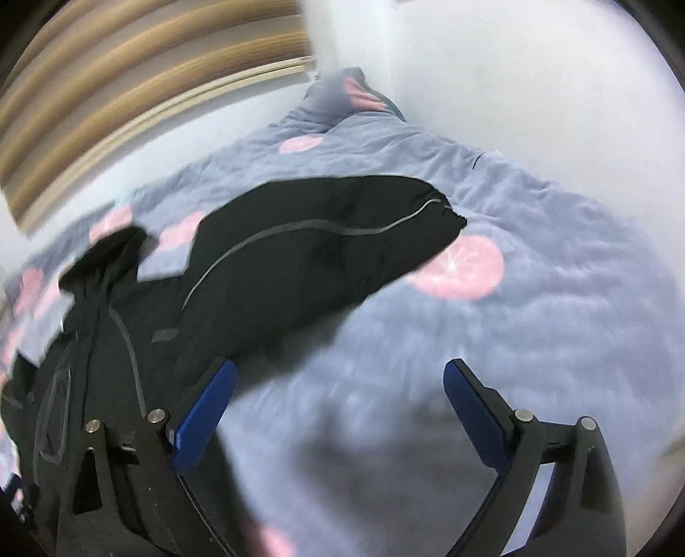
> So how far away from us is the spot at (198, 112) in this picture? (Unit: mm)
666 millimeters
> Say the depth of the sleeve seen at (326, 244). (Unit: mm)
233 millimeters
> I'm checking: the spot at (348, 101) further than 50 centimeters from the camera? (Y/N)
Y
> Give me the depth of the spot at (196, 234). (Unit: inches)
10.6 inches
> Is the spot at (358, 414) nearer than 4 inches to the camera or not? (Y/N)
N
